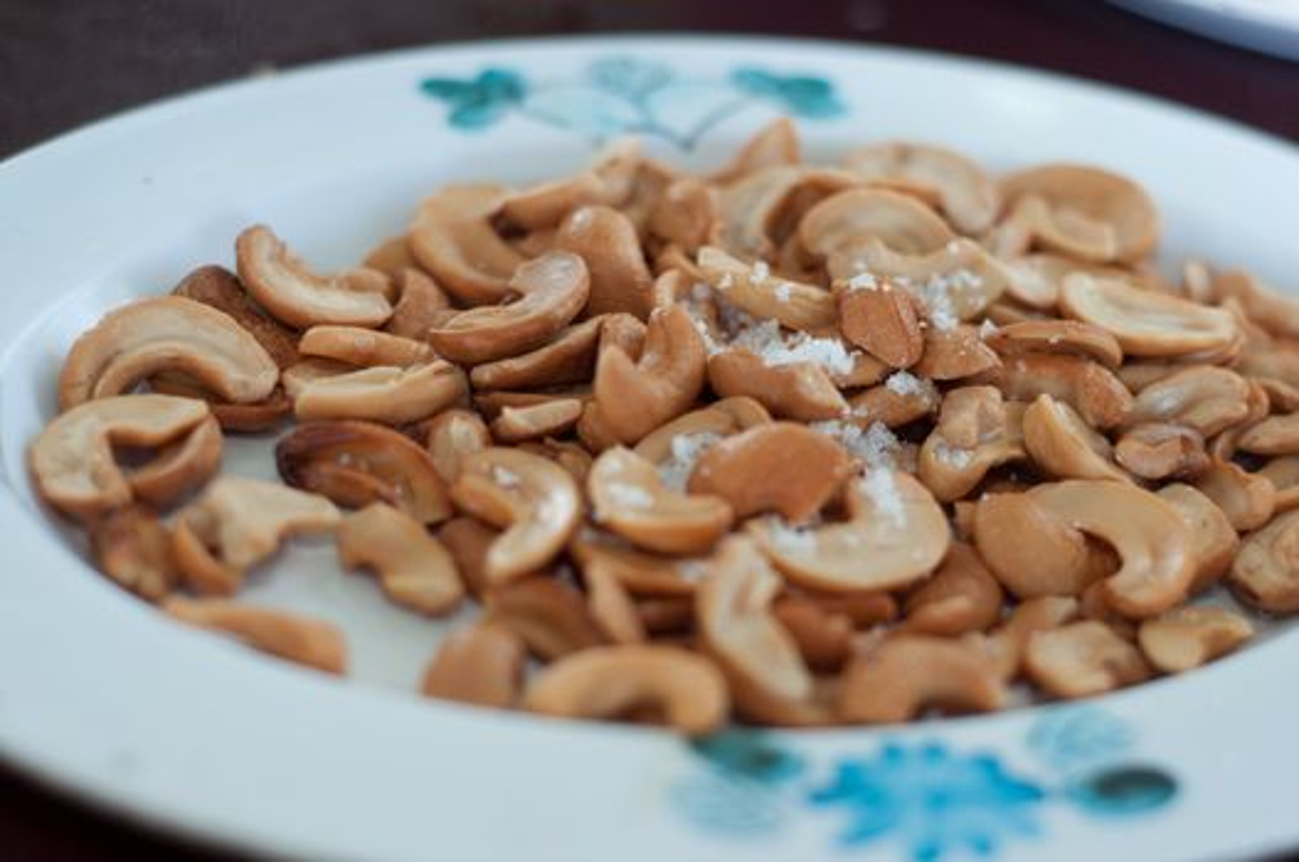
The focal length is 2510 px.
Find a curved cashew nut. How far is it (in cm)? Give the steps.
Position in the image: (166, 350)
Opposite edges: (67, 355), (267, 353)
Apparent span = √((267 - 67)² + (355 - 353)²) = 200 px
Physical span ≈ 2.6 cm
Distance from the camera = focal length · physical span / apparent span = 2510 · 2.6 / 200 = 32.6 cm
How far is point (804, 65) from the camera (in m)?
0.413
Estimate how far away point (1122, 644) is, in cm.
30.9
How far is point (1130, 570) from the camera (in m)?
0.313
